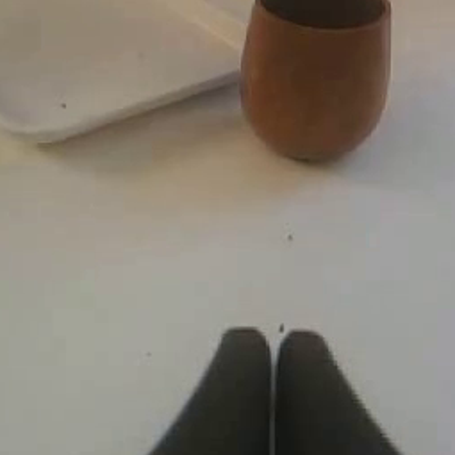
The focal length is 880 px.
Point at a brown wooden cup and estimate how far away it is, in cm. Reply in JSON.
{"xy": [320, 52], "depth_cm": 39.7}
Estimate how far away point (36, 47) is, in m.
0.525
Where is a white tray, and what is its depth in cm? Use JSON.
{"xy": [65, 40], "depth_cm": 53.4}
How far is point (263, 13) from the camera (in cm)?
40.6
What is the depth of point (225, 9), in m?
0.589
